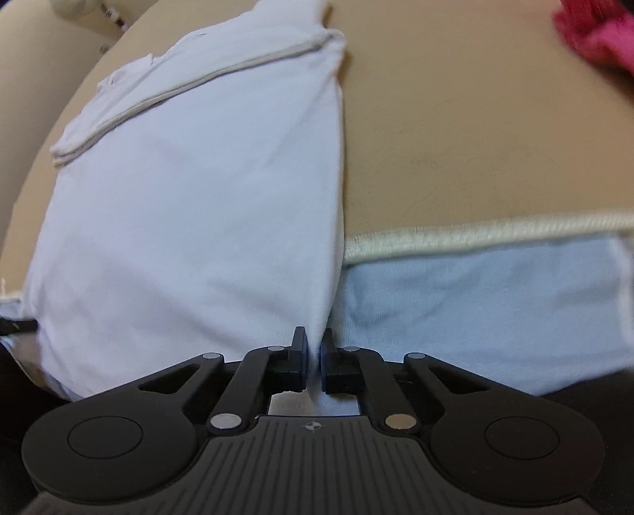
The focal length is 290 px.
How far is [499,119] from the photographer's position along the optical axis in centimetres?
19.6

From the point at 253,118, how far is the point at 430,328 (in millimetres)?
229

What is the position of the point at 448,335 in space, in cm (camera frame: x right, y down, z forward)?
(7.5, 3.9, 15.5)

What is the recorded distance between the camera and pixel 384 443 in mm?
50

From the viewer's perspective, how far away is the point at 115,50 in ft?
2.045

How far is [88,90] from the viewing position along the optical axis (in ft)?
1.712

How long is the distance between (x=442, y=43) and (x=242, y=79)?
0.762 feet

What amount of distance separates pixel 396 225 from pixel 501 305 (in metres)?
0.085

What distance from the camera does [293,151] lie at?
22.1cm

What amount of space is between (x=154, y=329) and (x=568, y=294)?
0.297 meters

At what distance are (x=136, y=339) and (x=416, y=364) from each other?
21.6 centimetres

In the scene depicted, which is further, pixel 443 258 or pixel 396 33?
pixel 396 33

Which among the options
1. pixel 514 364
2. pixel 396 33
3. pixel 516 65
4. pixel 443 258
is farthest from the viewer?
pixel 396 33

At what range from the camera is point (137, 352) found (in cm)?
20.1

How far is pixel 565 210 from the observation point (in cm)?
15.8

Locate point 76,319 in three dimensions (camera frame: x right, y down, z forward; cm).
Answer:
(-24.9, 5.5, 23.2)

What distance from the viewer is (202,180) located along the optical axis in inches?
9.26

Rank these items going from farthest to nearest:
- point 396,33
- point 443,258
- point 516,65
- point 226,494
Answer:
point 396,33
point 516,65
point 443,258
point 226,494

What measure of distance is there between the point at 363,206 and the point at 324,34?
0.231 m

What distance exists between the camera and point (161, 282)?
210 mm

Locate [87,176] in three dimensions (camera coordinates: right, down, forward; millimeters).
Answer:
(-314, -124, 306)

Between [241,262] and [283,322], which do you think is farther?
[241,262]

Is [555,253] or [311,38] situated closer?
[555,253]
